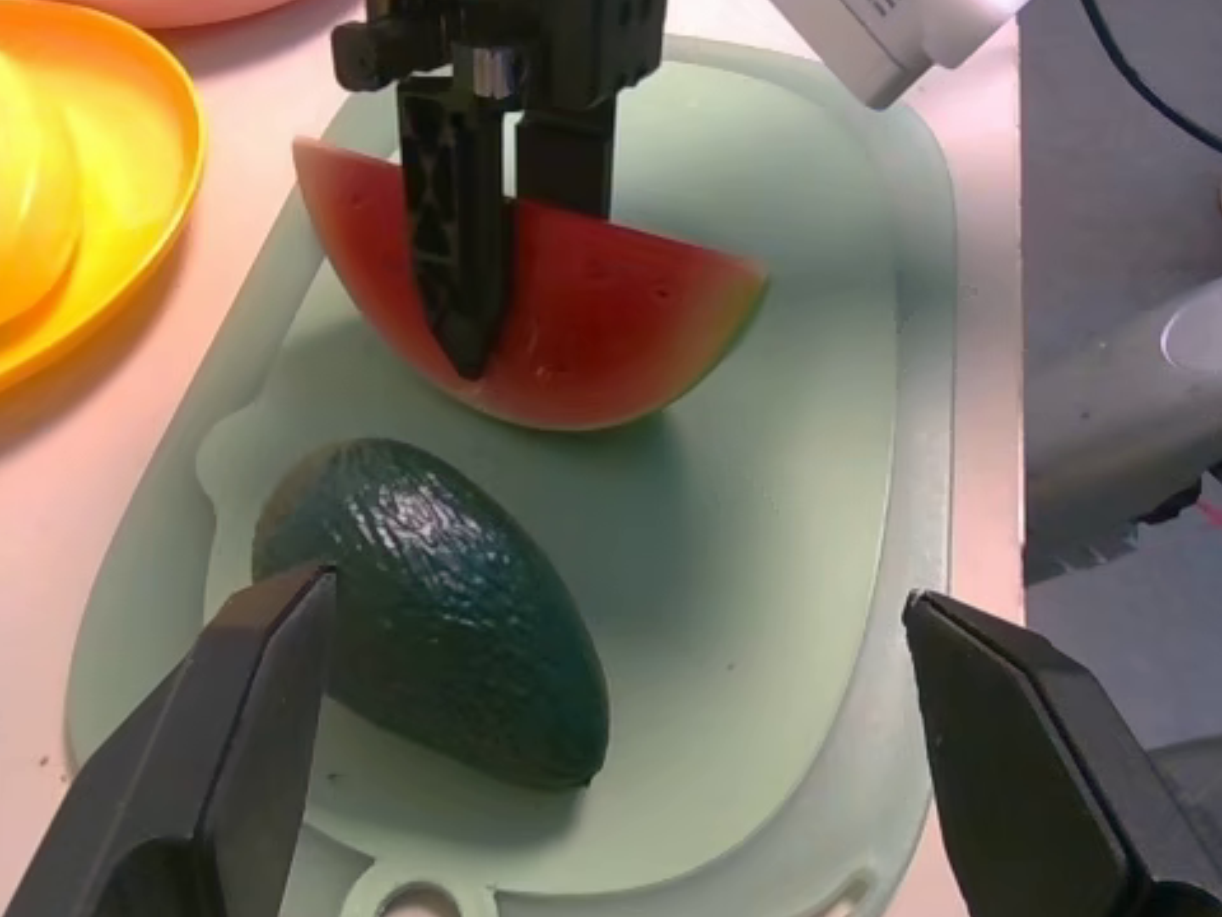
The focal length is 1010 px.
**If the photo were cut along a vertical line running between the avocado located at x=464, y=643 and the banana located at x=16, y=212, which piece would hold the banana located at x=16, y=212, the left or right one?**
left

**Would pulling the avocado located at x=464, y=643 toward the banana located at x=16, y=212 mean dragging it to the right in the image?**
no

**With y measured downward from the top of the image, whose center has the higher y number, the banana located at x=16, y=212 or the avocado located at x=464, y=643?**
the avocado

